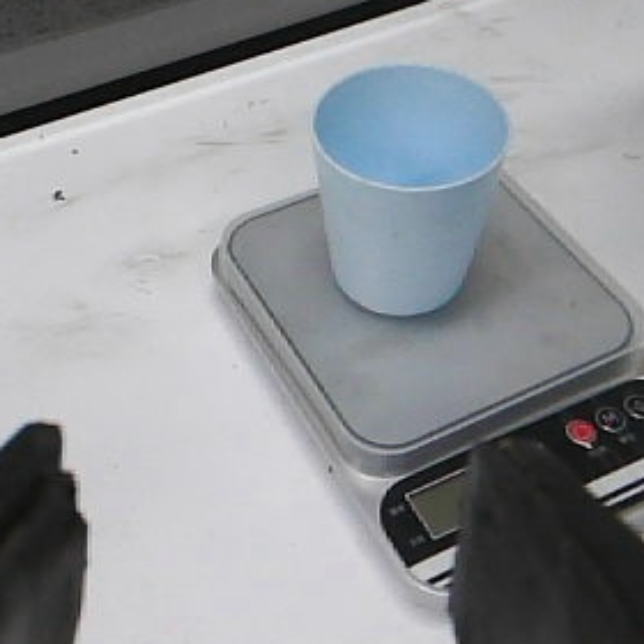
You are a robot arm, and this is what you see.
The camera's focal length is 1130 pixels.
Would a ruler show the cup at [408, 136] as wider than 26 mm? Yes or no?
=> yes
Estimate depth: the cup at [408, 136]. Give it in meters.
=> 0.461 m
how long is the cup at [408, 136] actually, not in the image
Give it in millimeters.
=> 99 mm
